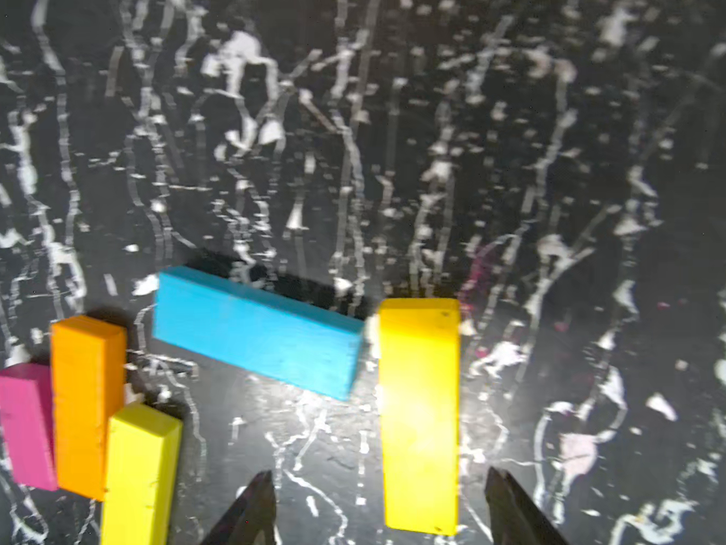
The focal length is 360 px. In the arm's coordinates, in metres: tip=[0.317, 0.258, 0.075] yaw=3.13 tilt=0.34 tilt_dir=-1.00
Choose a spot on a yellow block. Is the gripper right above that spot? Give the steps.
Yellow block: at (419, 365)
Spot straight below the gripper: (409, 404)
Gap right in the image ≈ 0.004 m
Gap up in the image ≈ 0.015 m
Image right, in the arm's axes = (cos(yaw), sin(yaw)) = (cos(3.13), sin(3.13)) = (-1.000, 0.012)
Image up, in the arm's axes = (-sin(yaw), cos(yaw)) = (-0.012, -1.000)
Move = gap right × image right + gap up × image up = 0.004 × (-1.000, 0.012) + 0.015 × (-0.012, -1.000) = (-0.004, -0.015) m
Goal = tip + move = (0.317, 0.258) + (-0.004, -0.015) = (0.313, 0.243) m
Distance to move = √((-0.004)² + (-0.015)²) = 0.016 m
Lined up (within 0.02 m)? 0.016 < 0.02, so yes
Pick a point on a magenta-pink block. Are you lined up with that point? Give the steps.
Magenta-pink block: at (22, 385)
Spot straight below the gripper: (409, 404)
Gap right in the image ≈ -0.196 m
Gap up in the image ≈ -0.014 m (as if seen from straight overhead; perspective puts the point's pixel above the landing spot)
Image right, in the arm's axes = (cos(yaw), sin(yaw)) = (cos(3.13), sin(3.13)) = (-1.000, 0.012)
Image up, in the arm's axes = (-sin(yaw), cos(yaw)) = (-0.012, -1.000)
Move = gap right × image right + gap up × image up = -0.196 × (-1.000, 0.012) + (-0.014) × (-0.012, -1.000) = (0.196, 0.012) m
Goal = tip + move = (0.317, 0.258) + (0.196, 0.012) = (0.513, 0.270) m
Distance to move = √(0.196² + 0.012²) = 0.196 m
Lined up (within 0.02 m)? 0.196 ≥ 0.02, so no
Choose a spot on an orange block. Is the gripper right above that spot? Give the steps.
Orange block: at (90, 343)
Spot straight below the gripper: (409, 404)
Gap right in the image ≈ -0.148 m
Gap up in the image ≈ 0.010 m
Image right, in the arm's axes = (cos(yaw), sin(yaw)) = (cos(3.13), sin(3.13)) = (-1.000, 0.012)
Image up, in the arm's axes = (-sin(yaw), cos(yaw)) = (-0.012, -1.000)
Move = gap right × image right + gap up × image up = -0.148 × (-1.000, 0.012) + 0.010 × (-0.012, -1.000) = (0.148, -0.012) m
Goal = tip + move = (0.317, 0.258) + (0.148, -0.012) = (0.465, 0.246) m
Distance to move = √(0.148² + (-0.012)²) = 0.148 m
Lined up (within 0.02 m)? 0.148 ≥ 0.02, so no
